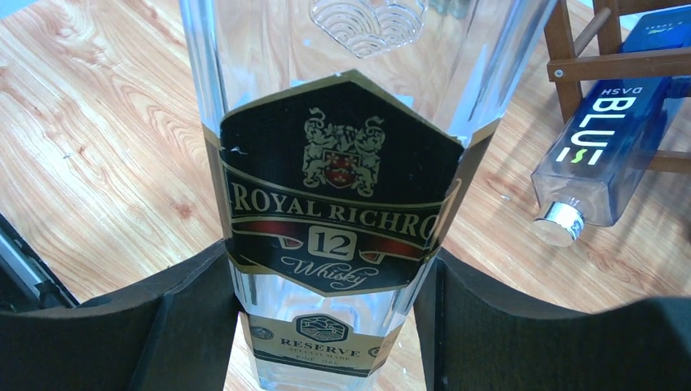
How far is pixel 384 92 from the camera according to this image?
0.196 ft

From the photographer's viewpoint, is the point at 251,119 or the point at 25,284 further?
the point at 25,284

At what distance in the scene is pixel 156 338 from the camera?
71 mm

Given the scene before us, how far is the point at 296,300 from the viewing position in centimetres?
9.9

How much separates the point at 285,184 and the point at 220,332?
63 millimetres

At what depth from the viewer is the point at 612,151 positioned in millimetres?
283

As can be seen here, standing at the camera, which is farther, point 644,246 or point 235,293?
point 644,246

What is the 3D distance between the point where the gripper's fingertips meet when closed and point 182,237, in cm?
23.4

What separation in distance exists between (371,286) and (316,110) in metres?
0.050

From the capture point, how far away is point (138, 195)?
344 millimetres

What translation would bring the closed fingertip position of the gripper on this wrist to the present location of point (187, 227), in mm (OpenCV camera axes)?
(-143, 13, 186)

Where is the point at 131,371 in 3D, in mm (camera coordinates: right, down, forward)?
(-39, 33, 64)

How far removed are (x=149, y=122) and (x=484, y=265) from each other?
1.244 ft

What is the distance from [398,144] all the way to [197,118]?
0.368 m

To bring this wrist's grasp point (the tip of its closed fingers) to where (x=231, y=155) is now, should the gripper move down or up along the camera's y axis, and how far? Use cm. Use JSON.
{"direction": "up", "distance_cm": 2.7}

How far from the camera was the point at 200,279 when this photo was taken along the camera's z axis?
9.3 cm

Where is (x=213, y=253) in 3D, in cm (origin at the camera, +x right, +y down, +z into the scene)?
(-4.1, 1.9, 11.2)

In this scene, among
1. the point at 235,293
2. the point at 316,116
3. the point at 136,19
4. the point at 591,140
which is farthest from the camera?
the point at 136,19

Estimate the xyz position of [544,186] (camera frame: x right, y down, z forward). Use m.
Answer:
(0.176, -0.006, 0.303)

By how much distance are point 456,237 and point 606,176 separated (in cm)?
13.5

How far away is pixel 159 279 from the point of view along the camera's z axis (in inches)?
3.58

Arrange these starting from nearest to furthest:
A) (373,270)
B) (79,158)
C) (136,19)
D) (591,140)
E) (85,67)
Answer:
(373,270)
(591,140)
(79,158)
(85,67)
(136,19)

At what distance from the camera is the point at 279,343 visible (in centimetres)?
11.7

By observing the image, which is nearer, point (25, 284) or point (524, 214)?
point (25, 284)

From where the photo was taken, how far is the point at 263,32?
0.184 feet

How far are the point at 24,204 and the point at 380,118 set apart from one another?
41.2 cm

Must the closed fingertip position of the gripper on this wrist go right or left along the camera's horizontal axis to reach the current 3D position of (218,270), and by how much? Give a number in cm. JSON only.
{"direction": "left", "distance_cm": 3.1}
